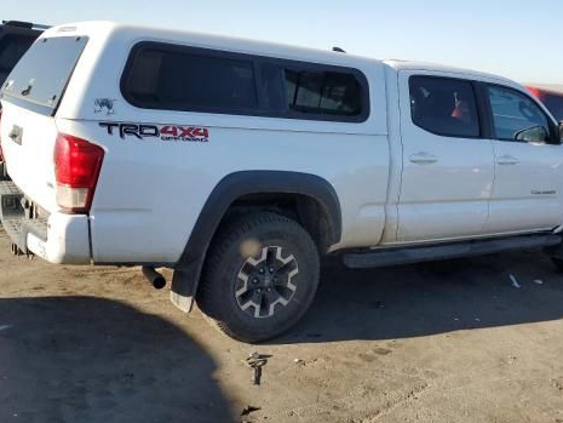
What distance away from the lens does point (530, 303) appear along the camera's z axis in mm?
5694

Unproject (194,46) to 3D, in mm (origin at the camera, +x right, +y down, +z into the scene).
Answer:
(-526, -997, 3957)

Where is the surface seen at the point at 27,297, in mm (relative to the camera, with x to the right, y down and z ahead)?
(-1881, 637, 4887)

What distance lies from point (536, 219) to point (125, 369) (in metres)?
3.99

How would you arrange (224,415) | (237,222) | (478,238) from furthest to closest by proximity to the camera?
(478,238) → (237,222) → (224,415)

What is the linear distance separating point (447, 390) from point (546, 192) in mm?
2780

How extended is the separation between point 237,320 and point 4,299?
1816 millimetres

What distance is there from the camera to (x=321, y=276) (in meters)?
6.01

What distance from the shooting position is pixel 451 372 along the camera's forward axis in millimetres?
4210

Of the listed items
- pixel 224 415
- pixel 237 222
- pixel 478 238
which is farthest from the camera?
pixel 478 238

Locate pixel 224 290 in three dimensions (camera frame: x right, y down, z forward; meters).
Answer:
(-0.36, 0.51, 4.19)

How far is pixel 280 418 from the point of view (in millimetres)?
3488

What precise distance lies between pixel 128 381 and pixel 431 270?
3.57 meters

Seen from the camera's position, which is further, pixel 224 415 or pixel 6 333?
pixel 6 333

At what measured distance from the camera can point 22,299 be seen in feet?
15.8

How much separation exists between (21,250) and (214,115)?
1.54m

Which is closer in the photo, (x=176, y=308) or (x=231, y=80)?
(x=231, y=80)

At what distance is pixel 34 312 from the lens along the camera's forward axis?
4626 millimetres

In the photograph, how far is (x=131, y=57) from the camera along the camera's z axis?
372cm

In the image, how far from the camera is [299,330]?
4.72 metres

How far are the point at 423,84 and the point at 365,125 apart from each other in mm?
789

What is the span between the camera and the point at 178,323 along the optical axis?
464 centimetres

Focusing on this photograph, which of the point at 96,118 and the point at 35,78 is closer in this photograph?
the point at 96,118
